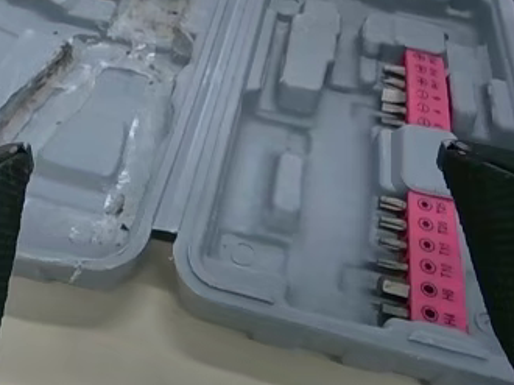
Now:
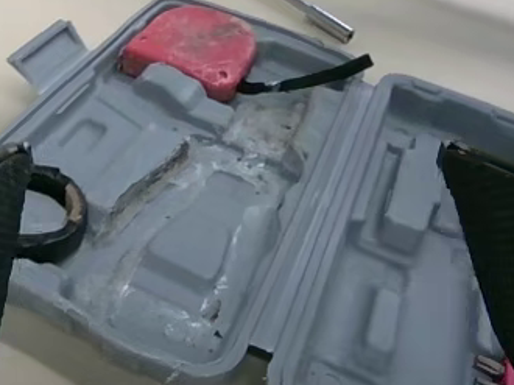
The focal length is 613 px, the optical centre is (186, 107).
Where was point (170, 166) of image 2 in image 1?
[53, 69]
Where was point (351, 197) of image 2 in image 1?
[243, 68]
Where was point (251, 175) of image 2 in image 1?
[143, 66]
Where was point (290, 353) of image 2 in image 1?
[194, 229]
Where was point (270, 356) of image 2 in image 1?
[174, 236]
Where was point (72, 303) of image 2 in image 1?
out of view
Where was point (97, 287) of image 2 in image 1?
out of view
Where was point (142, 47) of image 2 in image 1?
out of view
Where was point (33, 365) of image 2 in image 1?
out of view
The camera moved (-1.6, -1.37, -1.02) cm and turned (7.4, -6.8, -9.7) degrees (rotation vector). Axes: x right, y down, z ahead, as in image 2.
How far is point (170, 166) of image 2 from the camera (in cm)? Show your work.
Same point in image 1: (53, 69)
Lens distortion: small
With the camera's turn undone = (53, 69) rotated by (-7.4, 6.8, 9.7) degrees = (129, 133)
Disparity in x = 129 - 170 = -41 px
Pixels from centre = 129 - 186 = -57 px
Depth = (focal length * move right - pixels from centre * move ahead) / disparity = (613 * (-1.6) - (-57) * (-1.02)) / (-41) = (-980.8 - 58.14) / (-41) = -1038.94 / (-41) = 25.3 cm
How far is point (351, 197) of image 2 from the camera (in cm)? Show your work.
Same point in image 1: (243, 68)
Lens distortion: small
With the camera's turn undone = (243, 68) rotated by (-7.4, 6.8, 9.7) degrees = (317, 164)
Disparity in x = 317 - 351 = -34 px
Pixels from centre = 317 - 186 = 131 px
Depth = (focal length * move right - pixels from centre * move ahead) / disparity = (613 * (-1.6) - 131 * (-1.02)) / (-34) = (-980.8 - (-133.62)) / (-34) = -847.18 / (-34) = 24.9 cm
